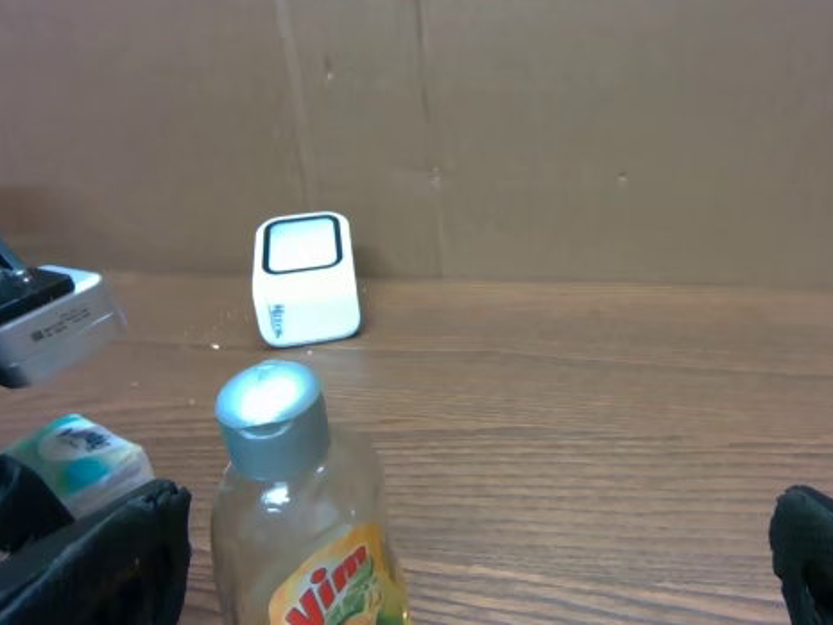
How much further along its pointing direction must the tool tip go to reach the level of the bottle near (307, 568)?

5.6 centimeters.

fingertips to the white barcode scanner under 24 centimeters? (Y/N)

N.

How far is the fingertip position from the pale green packet?

20.3 centimeters.

With respect to the gripper, is the bottle located on the left or on the right?

Left.

